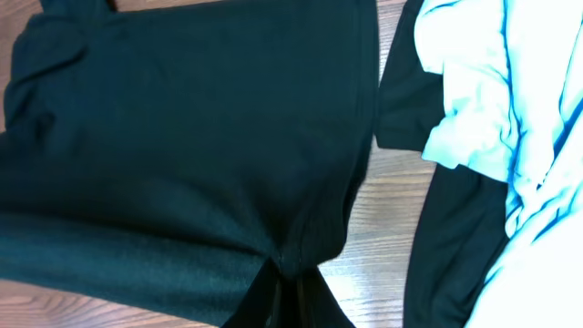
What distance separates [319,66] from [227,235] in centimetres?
24.8

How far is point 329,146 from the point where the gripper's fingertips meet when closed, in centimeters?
28.8

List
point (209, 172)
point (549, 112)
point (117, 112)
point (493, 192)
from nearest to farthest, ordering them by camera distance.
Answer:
point (549, 112) < point (493, 192) < point (209, 172) < point (117, 112)

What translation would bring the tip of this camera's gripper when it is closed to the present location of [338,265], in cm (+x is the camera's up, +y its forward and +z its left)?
(-10.4, 30.2, -6.7)

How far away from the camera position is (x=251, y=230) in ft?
1.266

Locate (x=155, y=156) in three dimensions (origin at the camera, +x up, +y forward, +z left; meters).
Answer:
(0.009, 0.419, 0.190)

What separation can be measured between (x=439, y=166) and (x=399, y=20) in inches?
7.25

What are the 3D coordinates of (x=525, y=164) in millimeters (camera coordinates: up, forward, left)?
(-2, 303, -245)

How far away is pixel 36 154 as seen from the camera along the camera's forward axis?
1.505 ft

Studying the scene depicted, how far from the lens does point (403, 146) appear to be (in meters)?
0.365

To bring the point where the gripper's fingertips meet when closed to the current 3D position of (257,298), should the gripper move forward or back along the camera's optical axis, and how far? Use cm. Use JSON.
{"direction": "back", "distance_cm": 3.0}

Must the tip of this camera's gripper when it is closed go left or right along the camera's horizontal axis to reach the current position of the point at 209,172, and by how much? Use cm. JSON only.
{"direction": "left", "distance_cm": 10.7}

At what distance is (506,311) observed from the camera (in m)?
0.339

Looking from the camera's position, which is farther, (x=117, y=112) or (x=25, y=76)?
(x=25, y=76)

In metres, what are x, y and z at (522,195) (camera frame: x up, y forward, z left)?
(-0.035, 0.309, -0.247)

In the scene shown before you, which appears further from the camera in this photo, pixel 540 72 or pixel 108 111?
pixel 108 111

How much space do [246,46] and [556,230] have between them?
0.419 m

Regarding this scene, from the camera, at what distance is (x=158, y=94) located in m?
0.422

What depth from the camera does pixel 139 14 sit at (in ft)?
1.417

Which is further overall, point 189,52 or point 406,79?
point 189,52

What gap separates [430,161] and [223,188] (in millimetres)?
266

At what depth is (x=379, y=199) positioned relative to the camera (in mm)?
379

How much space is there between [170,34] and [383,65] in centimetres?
29.6

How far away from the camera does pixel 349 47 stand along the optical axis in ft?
1.207

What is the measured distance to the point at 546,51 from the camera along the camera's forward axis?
29.8 centimetres

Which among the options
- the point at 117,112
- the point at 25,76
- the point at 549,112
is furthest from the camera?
the point at 25,76

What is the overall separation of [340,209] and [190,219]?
0.199m
